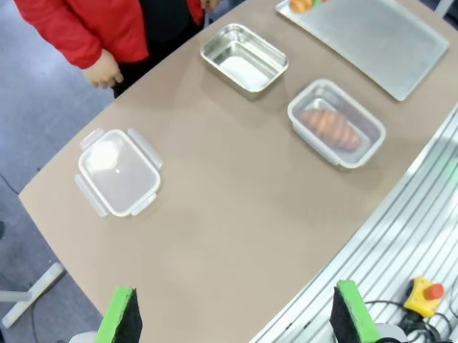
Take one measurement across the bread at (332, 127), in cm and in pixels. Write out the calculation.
Physical size ≈ 13.0 cm
Edge pixels: (311, 109), (356, 148)
Size in pixels = √((356 - 311)² + (148 - 109)²) = 60 px
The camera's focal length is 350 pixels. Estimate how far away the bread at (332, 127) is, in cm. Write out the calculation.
Distance from the camera = focal length × physical size / size in pixels = 350 × 13.0 / 60 = 75.8 cm
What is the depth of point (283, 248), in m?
0.68
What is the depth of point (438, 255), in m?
0.79
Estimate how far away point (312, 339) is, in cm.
75.2
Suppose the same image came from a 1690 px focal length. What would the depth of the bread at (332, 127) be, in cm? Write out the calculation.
Distance from the camera = focal length × physical size / size in pixels = 1690 × 13.0 / 60 = 366.2 cm
